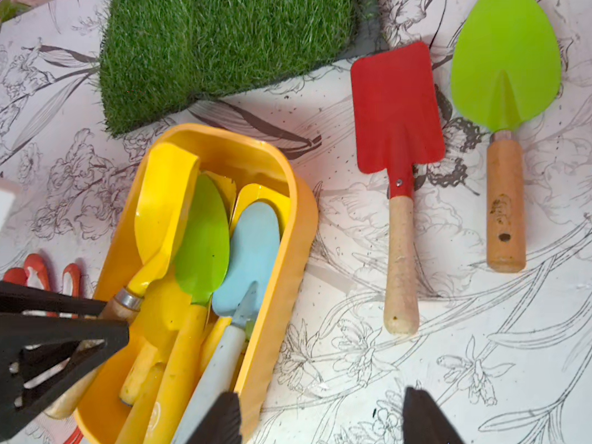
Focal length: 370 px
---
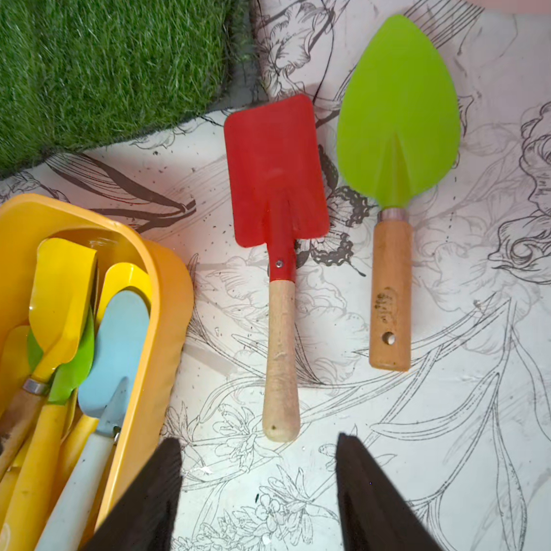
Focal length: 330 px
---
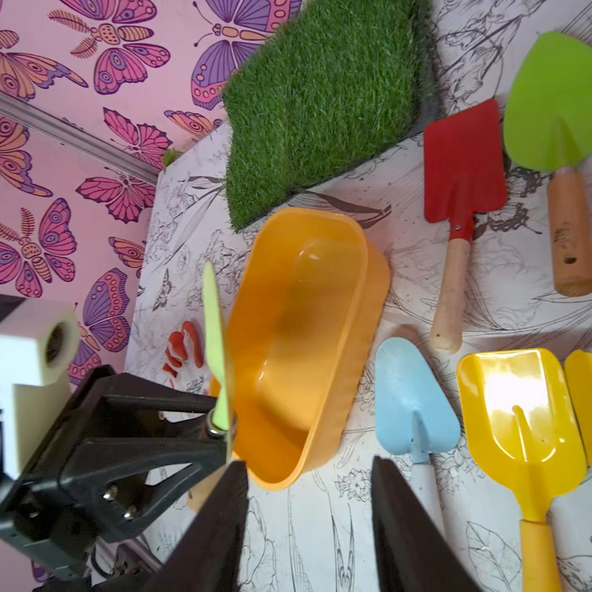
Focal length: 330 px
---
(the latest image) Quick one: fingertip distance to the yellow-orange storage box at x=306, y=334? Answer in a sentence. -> The yellow-orange storage box at x=306, y=334 lies roughly 28.5 cm from the fingertips.
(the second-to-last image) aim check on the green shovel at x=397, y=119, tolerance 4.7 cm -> no
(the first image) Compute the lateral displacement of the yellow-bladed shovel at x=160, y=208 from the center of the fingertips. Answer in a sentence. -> The off-center distance of the yellow-bladed shovel at x=160, y=208 from the gripper centerline is 12.5 cm left.
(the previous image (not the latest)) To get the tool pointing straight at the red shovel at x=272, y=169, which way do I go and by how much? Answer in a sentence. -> Aiming the tool tip at the red shovel at x=272, y=169 without moving forward requires 0.8 cm right and 4.4 cm up.
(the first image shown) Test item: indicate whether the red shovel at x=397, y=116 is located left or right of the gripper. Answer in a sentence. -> To bring the tool in line with the red shovel at x=397, y=116, nudge it right.
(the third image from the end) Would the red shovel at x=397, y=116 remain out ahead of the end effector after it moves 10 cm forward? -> yes
